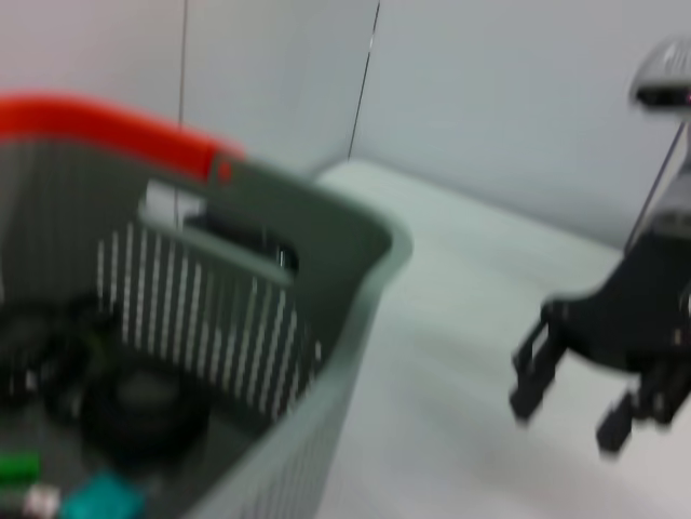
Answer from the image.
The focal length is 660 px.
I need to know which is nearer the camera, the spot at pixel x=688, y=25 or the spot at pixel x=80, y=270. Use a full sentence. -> Checking the spot at pixel x=688, y=25 against the spot at pixel x=80, y=270, the one with less depth is the spot at pixel x=80, y=270.
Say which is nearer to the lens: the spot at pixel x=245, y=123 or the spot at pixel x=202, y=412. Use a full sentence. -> Between the spot at pixel x=245, y=123 and the spot at pixel x=202, y=412, the one closer to the camera is the spot at pixel x=202, y=412.
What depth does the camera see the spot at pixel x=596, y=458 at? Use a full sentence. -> The spot at pixel x=596, y=458 lies at roughly 47.5 cm from the camera.
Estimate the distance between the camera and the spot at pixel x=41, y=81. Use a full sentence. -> Relative to the camera, the spot at pixel x=41, y=81 sits at a depth of 43.2 cm.
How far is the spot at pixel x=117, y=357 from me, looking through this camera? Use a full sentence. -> Seen from the camera, the spot at pixel x=117, y=357 lies at a depth of 44.5 cm.
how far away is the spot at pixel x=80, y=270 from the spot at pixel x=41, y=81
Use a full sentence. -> The actual distance between the spot at pixel x=41, y=81 and the spot at pixel x=80, y=270 is close to 12.6 cm.
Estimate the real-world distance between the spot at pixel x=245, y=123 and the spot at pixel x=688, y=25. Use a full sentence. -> The direct distance between the spot at pixel x=245, y=123 and the spot at pixel x=688, y=25 works out to 46.5 cm.
